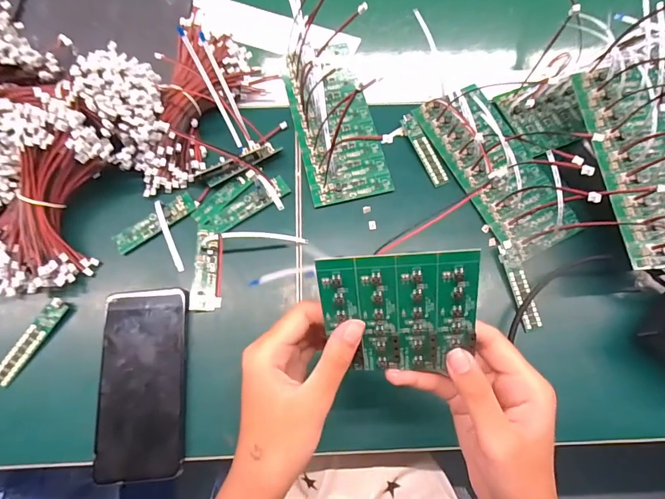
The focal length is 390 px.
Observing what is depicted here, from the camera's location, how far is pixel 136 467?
0.306 m

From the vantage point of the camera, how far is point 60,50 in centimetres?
41.6

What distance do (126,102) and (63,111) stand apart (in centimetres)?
5.1

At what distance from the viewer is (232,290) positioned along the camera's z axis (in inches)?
14.54

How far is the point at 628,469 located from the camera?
0.970 metres

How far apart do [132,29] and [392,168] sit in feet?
1.127

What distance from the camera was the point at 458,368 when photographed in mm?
227

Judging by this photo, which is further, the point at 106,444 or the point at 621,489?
the point at 621,489

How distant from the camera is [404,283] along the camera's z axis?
216mm

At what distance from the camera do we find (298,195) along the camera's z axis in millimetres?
398

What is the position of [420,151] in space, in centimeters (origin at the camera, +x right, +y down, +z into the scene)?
(9.2, -10.4, 40.8)

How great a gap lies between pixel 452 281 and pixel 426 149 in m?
0.234

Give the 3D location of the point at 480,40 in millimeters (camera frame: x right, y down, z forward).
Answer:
(177, -250, 462)

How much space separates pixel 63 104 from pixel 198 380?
0.273 meters

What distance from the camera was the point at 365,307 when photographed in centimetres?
22.6

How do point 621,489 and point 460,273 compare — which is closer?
point 460,273

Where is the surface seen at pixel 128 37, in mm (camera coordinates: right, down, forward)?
(-235, -244, 446)

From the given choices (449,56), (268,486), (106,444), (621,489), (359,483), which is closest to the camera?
(268,486)

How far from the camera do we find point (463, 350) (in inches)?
9.05

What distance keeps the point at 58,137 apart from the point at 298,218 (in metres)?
0.222

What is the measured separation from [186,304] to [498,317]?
11.51 inches

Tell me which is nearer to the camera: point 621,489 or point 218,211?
point 218,211

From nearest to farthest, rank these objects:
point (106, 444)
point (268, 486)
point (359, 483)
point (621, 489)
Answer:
point (268, 486) < point (106, 444) < point (359, 483) < point (621, 489)
